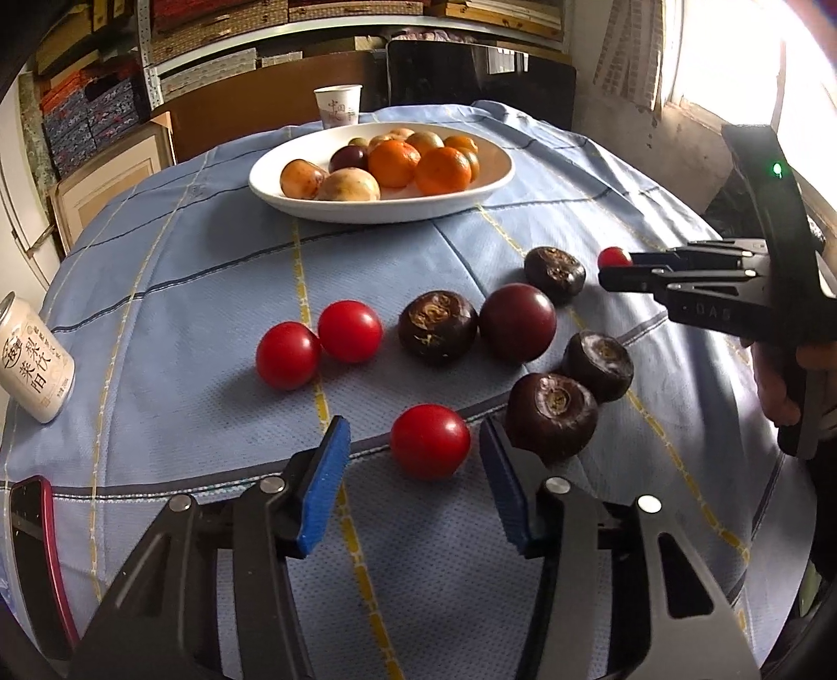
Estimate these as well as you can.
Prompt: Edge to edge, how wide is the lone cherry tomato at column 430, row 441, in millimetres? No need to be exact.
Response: roughly 30 millimetres

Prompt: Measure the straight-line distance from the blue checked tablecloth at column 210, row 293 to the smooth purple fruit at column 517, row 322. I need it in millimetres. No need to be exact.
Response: roughly 199 millimetres

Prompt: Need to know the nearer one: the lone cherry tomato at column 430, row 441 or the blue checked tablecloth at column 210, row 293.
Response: the lone cherry tomato

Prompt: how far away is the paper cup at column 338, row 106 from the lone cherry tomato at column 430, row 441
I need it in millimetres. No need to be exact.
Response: roughly 478 millimetres

